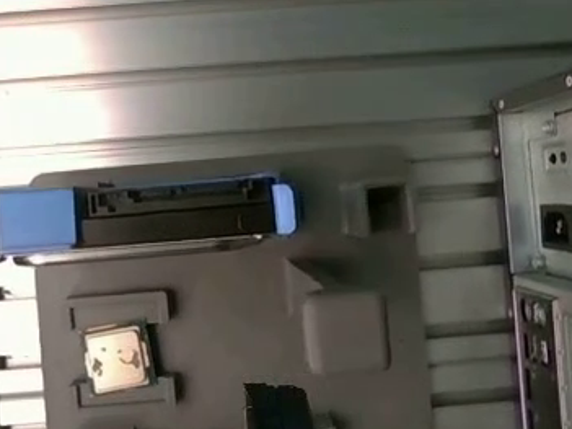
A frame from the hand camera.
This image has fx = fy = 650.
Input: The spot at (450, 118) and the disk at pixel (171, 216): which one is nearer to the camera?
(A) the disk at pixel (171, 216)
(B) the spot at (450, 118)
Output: (A)
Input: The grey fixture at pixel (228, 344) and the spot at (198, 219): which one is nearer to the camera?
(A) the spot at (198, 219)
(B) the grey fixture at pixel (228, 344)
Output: (A)
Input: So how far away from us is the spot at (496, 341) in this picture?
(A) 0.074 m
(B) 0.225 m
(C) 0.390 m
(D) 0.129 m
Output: (C)
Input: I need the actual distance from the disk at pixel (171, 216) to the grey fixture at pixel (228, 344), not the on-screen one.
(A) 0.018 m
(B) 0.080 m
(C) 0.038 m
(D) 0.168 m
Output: (D)
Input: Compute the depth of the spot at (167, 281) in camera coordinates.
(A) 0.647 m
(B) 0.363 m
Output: (B)
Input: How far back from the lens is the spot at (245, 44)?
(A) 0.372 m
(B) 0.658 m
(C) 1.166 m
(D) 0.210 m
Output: (A)
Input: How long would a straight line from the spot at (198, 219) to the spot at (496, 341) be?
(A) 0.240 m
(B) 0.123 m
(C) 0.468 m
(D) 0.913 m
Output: (A)
